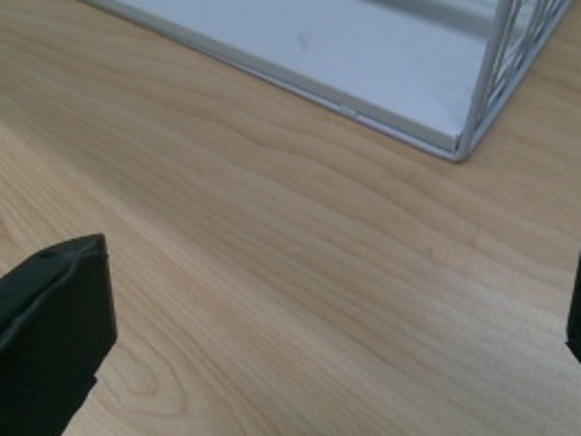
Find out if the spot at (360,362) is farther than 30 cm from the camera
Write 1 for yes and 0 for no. 0
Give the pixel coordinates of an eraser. Eraser not found.
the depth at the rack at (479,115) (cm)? 19.1
